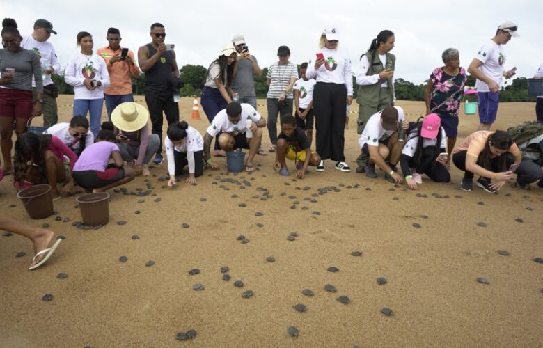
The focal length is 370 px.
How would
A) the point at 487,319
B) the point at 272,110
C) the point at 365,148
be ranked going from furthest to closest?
the point at 272,110
the point at 365,148
the point at 487,319

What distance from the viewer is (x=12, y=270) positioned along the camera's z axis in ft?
9.41

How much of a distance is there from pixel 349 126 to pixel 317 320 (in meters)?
11.0

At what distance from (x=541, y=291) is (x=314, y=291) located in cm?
159

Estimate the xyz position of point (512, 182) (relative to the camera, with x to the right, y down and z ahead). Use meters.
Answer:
(3.43, 0.11, 5.29)

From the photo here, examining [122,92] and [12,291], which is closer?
[12,291]

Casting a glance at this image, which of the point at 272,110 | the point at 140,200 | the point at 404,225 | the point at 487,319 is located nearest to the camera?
the point at 487,319

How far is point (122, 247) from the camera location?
3246mm

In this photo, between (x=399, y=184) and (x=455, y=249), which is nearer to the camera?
(x=455, y=249)

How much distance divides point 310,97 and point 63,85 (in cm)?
1837

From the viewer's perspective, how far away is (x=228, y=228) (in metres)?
3.64

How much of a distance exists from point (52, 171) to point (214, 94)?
105 inches

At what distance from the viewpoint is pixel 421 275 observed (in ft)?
9.16

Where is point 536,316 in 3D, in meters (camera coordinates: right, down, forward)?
(1.67, 0.90, 2.34)

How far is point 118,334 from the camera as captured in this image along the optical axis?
2203 mm

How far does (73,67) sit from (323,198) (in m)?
4.04

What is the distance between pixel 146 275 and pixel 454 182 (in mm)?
4347

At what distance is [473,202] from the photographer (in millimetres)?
4402

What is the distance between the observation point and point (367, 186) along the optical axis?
16.2 ft

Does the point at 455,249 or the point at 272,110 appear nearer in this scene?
the point at 455,249

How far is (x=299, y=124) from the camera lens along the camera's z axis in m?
6.60

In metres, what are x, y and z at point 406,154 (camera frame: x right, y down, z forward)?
(1.79, -0.26, 4.92)

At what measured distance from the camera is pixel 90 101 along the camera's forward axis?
5457mm
